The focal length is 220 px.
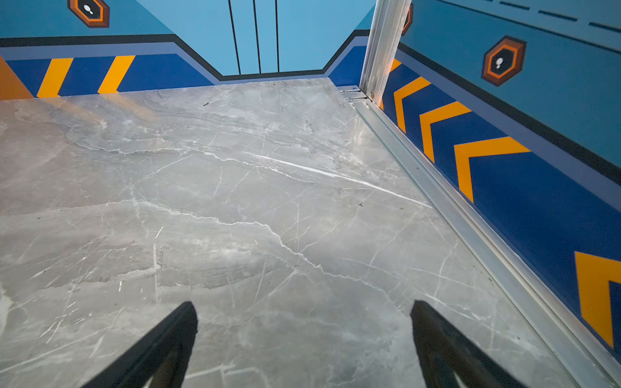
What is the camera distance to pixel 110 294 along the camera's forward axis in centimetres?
16.7

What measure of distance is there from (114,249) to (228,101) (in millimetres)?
263

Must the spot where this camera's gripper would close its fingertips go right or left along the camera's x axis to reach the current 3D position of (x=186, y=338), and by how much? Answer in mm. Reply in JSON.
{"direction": "left", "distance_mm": 46}

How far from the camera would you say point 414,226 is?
0.727ft

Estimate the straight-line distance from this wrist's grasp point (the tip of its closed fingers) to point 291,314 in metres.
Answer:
0.080

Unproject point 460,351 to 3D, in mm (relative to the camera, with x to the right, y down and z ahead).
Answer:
(48, 46, 66)

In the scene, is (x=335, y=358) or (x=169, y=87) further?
(x=169, y=87)

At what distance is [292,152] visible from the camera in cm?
28.8

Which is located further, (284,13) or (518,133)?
(284,13)

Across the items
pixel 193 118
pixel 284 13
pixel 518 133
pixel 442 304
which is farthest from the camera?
pixel 284 13

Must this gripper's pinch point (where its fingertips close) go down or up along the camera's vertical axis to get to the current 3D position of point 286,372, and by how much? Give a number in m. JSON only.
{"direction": "down", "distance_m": 0.062}

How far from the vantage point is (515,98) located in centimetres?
24.3

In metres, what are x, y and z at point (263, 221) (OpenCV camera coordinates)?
(-0.040, 0.031, 0.217)

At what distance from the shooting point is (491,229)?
267 millimetres

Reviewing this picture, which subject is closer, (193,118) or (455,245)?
(455,245)

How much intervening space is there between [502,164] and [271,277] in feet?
0.978

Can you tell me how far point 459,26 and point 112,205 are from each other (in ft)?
1.519

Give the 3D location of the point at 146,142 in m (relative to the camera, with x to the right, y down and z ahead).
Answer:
(-0.208, -0.057, 0.289)

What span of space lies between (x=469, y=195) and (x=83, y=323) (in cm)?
43.0

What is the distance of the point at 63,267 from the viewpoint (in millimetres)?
178

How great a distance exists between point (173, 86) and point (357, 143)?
338 millimetres

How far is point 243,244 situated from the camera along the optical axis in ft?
0.656

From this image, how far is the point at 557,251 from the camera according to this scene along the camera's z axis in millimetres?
225

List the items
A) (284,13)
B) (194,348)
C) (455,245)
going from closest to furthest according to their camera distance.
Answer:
(194,348) → (455,245) → (284,13)

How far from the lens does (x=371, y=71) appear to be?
0.445 metres

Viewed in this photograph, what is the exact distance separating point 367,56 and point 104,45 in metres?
0.445

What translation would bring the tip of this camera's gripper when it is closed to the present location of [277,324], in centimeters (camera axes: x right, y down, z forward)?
(-1.8, 4.3, 6.5)
